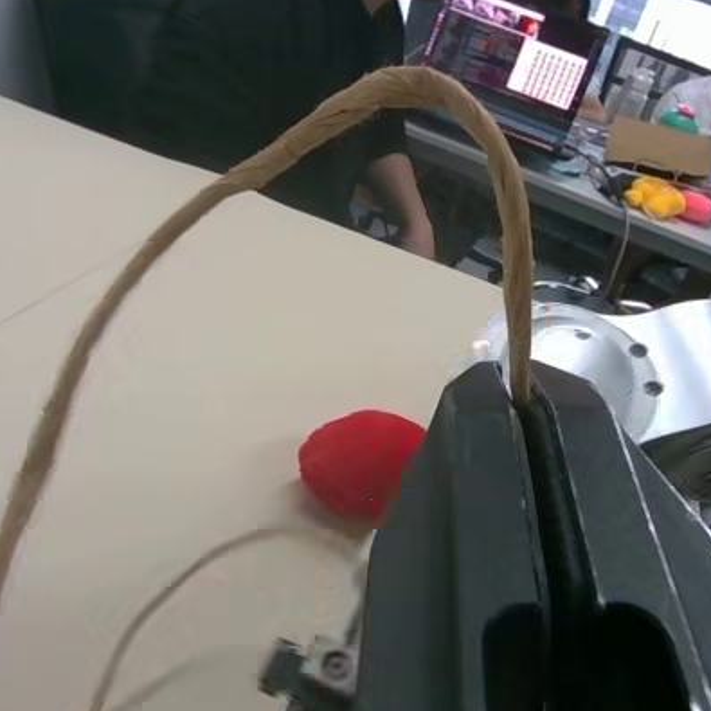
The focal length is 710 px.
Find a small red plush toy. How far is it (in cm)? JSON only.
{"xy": [351, 461], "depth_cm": 35.2}
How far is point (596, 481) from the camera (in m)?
0.07
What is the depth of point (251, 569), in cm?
30.9
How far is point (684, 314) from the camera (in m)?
0.24
